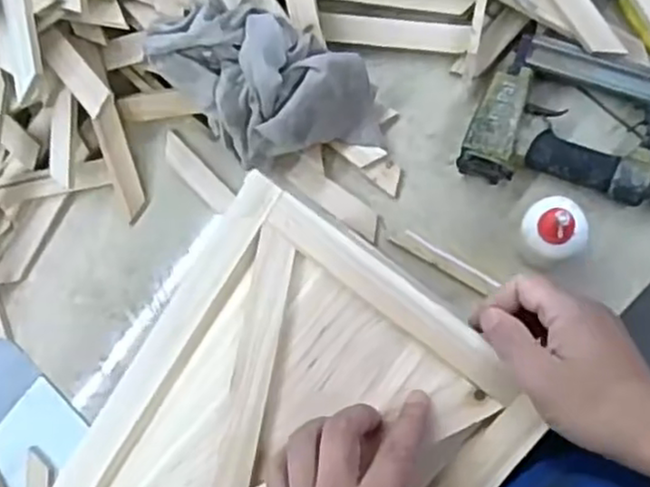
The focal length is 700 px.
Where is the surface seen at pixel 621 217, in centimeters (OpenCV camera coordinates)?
(27.5, -2.4, 63.3)

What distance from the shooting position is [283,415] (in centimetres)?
47.8

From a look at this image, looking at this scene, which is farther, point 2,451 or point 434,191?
point 2,451

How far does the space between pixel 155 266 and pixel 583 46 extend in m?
0.487

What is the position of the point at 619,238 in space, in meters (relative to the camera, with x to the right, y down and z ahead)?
(0.273, -0.005, 0.633)

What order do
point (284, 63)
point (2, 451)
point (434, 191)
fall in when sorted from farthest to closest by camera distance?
point (2, 451) → point (434, 191) → point (284, 63)

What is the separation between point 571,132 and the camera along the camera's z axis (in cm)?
66.6

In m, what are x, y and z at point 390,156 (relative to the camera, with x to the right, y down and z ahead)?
(0.066, -0.088, 0.707)

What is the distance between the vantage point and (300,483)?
0.401 m

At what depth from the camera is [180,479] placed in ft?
1.621

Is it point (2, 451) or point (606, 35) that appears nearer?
point (606, 35)

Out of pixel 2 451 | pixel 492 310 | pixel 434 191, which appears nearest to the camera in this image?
pixel 492 310

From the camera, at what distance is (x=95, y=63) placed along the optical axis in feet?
2.358

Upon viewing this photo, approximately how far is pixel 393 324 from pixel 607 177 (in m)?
0.281

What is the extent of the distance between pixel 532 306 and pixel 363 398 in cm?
12.6

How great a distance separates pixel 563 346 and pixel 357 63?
364 millimetres

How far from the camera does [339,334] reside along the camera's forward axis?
0.476m

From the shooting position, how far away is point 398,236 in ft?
2.285

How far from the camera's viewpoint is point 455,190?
68.6 centimetres

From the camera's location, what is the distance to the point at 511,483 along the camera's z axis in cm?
42.9

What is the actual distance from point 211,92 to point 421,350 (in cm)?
33.6

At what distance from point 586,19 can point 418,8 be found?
0.526 feet

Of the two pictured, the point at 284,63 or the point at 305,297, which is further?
the point at 284,63
